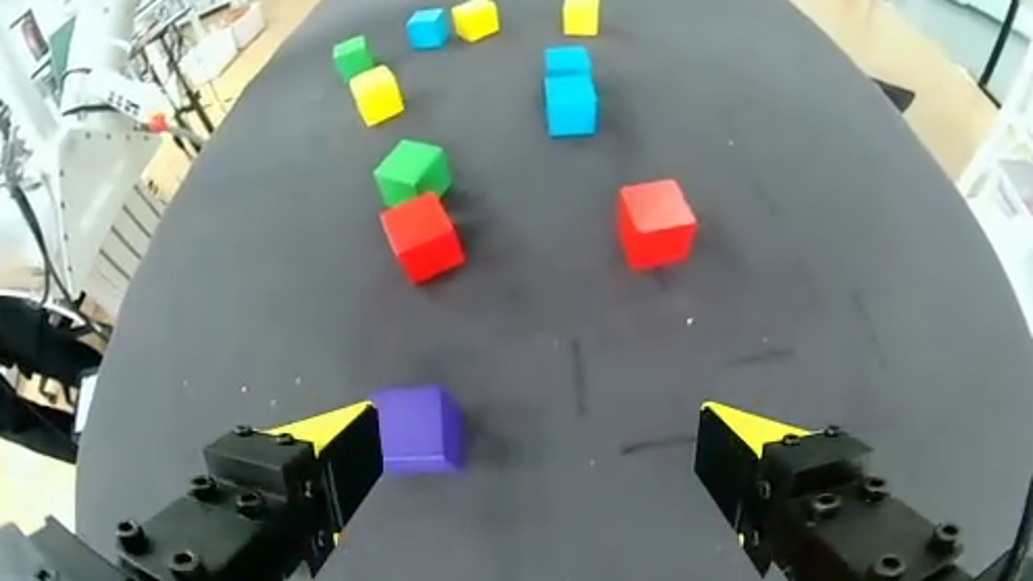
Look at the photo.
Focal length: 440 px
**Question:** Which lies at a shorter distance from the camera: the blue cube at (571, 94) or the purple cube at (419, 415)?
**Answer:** The purple cube

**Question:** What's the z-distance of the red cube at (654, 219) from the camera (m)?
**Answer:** 0.202 m

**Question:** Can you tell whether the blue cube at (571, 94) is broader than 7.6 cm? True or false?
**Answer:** False

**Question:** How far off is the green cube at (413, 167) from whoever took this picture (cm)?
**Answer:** 23.1 cm

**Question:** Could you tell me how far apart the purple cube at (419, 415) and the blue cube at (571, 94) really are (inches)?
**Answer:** 8.2 in

